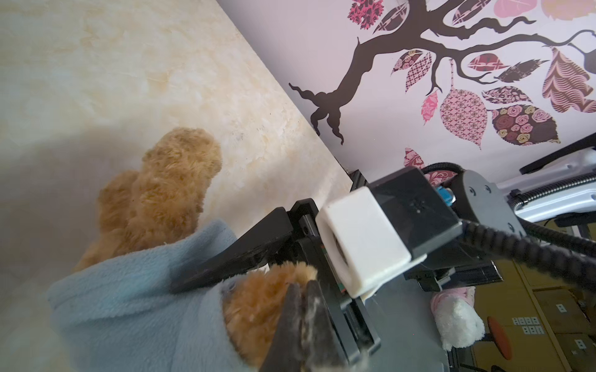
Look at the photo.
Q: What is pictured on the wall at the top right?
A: It is a tree with dark branches and patterned pink leaves.
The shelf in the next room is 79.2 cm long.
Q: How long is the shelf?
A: 79.2 cm
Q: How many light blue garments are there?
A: There is one light blue garment.
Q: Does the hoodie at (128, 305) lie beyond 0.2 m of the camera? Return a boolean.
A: False
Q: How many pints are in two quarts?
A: There are four pints in two quarts.
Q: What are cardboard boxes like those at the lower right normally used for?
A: Storing or shipping things
